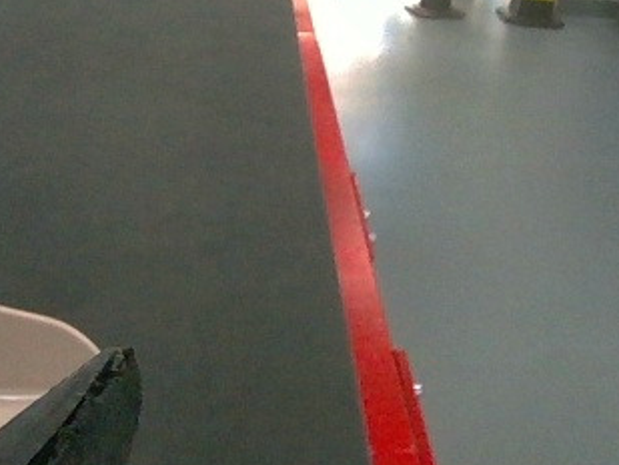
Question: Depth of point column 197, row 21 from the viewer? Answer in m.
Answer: 1.18

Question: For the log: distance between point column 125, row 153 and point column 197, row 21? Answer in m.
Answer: 0.43

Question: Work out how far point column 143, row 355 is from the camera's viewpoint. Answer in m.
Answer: 0.56

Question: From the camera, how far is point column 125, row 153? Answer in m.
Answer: 0.81

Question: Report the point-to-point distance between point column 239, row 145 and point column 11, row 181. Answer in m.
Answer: 0.22

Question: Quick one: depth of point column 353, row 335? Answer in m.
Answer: 0.59

